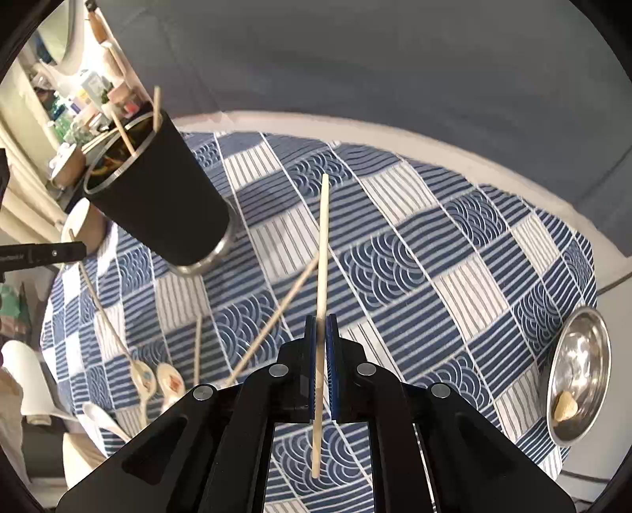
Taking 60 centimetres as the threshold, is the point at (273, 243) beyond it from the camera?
No.

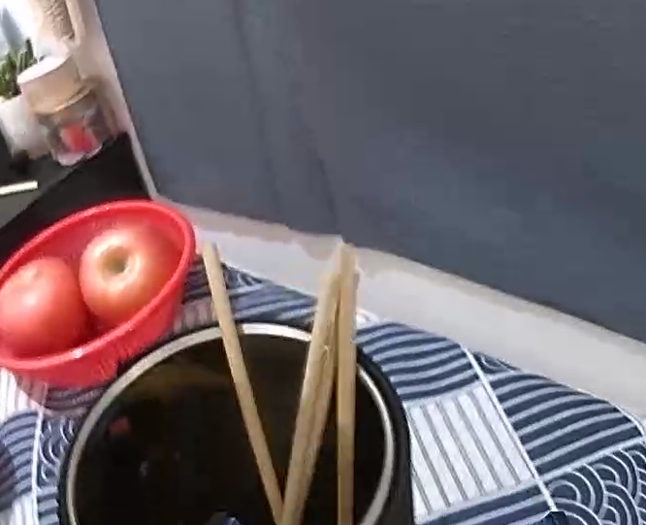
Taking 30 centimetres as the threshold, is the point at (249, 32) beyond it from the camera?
Yes.

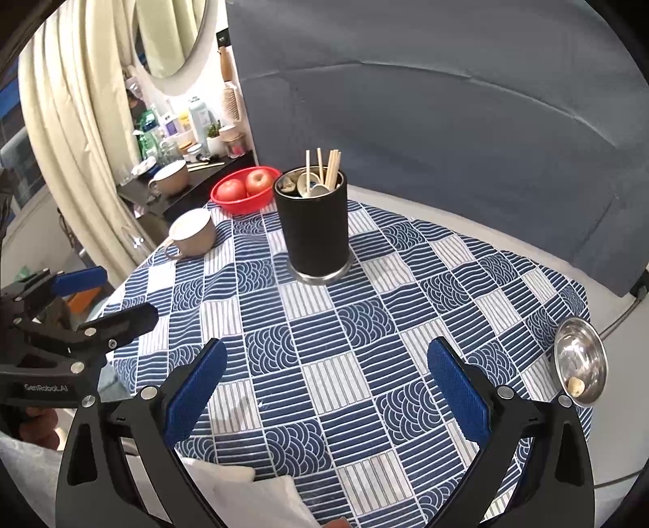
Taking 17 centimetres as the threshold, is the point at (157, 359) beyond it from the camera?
Yes.

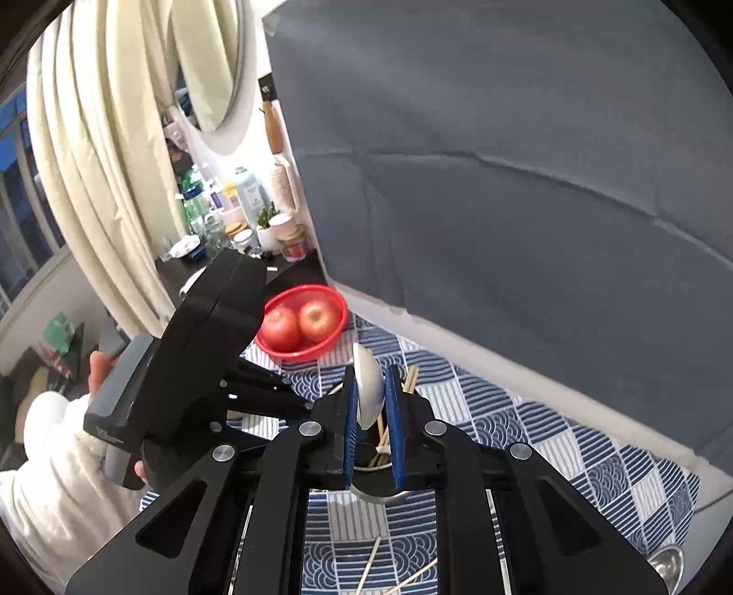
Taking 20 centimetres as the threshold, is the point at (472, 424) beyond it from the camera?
Yes.

